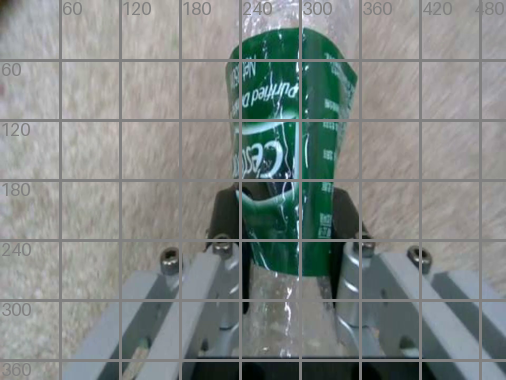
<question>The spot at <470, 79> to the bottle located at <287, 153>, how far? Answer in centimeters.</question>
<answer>17.5 cm</answer>
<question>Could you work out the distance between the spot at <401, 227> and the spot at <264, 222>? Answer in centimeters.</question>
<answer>10.5 cm</answer>
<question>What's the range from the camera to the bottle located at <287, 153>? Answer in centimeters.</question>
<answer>9.7 cm</answer>
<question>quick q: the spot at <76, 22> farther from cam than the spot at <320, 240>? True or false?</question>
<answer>True</answer>
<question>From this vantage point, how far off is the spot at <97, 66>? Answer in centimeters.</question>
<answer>16.8 cm</answer>
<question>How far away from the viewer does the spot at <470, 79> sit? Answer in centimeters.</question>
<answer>18.4 cm</answer>
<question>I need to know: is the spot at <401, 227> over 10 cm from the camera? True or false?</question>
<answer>True</answer>
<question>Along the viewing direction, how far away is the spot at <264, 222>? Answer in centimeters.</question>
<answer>10.1 cm</answer>
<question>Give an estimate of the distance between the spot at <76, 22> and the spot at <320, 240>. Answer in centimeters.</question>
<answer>19.3 cm</answer>
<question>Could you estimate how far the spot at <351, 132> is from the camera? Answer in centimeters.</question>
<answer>17.0 cm</answer>
